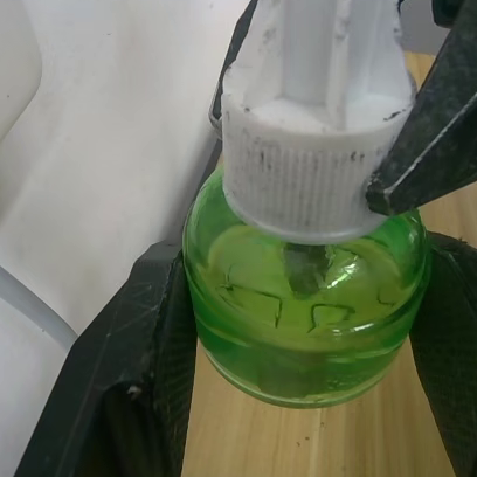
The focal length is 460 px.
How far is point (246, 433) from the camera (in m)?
0.254
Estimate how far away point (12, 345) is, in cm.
17.4
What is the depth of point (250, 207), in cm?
6.3
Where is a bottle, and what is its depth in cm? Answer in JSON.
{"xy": [304, 324], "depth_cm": 6.9}
